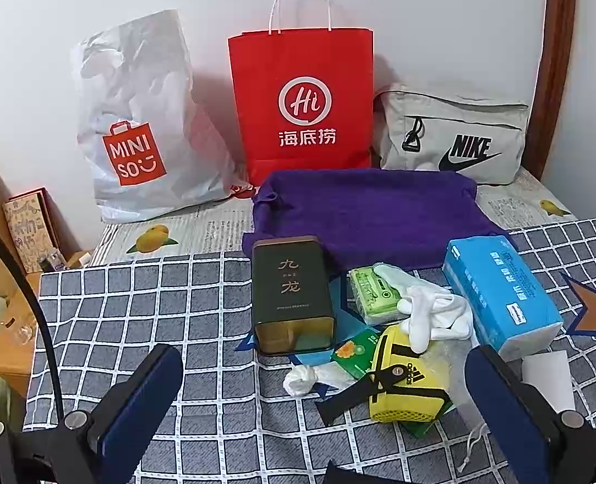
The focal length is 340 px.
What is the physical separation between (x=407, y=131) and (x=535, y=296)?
374 mm

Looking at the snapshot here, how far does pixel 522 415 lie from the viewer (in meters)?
0.06

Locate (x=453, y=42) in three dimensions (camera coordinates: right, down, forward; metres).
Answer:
(0.326, -0.437, 0.582)

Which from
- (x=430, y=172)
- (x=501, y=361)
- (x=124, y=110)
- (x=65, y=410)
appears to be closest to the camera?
(x=501, y=361)

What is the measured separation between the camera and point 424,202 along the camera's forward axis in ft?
1.77

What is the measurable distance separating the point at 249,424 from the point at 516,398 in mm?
265

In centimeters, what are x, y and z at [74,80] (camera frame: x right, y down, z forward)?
(-32.5, -23.2, 36.6)

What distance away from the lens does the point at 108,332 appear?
0.37 metres

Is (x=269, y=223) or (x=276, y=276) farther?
(x=269, y=223)

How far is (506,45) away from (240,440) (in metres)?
0.89

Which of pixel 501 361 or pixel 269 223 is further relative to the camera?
pixel 269 223

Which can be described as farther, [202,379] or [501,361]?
[202,379]

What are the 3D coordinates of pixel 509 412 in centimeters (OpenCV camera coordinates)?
(5.7, 4.6, 7.0)

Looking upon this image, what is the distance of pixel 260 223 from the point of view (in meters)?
0.47

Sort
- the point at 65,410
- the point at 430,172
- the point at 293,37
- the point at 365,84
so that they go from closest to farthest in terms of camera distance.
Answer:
the point at 65,410 → the point at 293,37 → the point at 365,84 → the point at 430,172

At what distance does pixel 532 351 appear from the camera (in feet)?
0.99

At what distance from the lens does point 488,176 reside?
583 millimetres

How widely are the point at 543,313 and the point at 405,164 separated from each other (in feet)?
1.21

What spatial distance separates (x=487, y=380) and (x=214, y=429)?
0.881ft

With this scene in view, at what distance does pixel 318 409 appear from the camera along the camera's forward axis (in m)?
0.29

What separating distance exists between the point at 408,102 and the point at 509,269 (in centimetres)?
35.6

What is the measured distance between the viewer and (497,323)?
29.0 centimetres

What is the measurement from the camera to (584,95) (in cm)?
52.2
